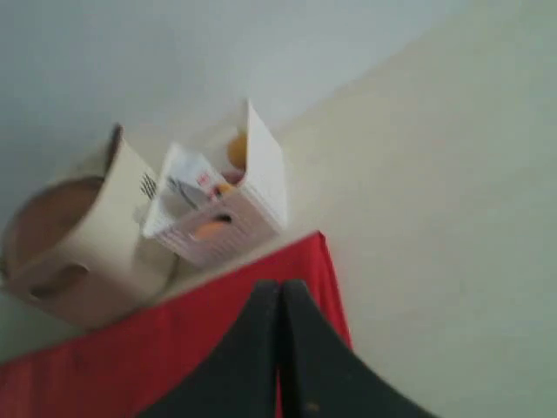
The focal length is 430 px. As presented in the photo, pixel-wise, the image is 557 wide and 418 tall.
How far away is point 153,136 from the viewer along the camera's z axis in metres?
0.661

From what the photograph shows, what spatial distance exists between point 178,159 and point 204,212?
7.49 inches

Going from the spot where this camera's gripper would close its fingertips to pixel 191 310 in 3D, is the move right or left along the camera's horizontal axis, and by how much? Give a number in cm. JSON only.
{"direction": "left", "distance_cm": 9.2}

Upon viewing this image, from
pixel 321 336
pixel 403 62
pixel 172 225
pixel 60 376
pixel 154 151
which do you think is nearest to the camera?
pixel 321 336

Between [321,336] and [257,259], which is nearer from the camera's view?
[321,336]

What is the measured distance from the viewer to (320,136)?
582mm

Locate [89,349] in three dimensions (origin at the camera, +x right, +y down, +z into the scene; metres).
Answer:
(-0.228, 0.191, 0.525)

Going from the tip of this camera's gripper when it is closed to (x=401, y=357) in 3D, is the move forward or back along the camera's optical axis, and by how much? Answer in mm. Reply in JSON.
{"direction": "forward", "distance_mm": 186}

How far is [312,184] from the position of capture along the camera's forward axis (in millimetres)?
515

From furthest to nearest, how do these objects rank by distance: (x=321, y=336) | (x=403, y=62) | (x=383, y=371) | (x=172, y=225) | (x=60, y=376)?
(x=403, y=62) > (x=60, y=376) > (x=172, y=225) > (x=383, y=371) > (x=321, y=336)

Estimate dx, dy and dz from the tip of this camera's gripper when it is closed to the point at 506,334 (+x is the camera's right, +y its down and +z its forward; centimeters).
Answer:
(14.7, 6.0, 15.7)

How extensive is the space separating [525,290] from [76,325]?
49.5 cm

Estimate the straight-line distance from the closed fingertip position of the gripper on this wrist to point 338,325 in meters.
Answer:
0.242

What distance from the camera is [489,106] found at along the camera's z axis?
43.3 centimetres

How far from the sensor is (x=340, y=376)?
72mm

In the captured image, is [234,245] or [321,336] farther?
[234,245]

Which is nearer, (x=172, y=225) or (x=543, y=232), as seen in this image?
(x=543, y=232)

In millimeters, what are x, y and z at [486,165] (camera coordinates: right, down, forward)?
(186, -24, 383)

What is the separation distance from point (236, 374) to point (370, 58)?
2.012 feet

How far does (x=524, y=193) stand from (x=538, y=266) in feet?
0.229

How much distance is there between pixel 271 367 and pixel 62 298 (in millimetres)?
499

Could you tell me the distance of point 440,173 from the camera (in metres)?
0.407

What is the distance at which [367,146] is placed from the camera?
504 mm

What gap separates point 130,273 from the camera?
504 millimetres

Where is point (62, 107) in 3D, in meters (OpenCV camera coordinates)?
(-0.307, -0.121, 0.618)

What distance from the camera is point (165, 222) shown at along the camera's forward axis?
51.7cm

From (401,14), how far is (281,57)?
0.174 meters
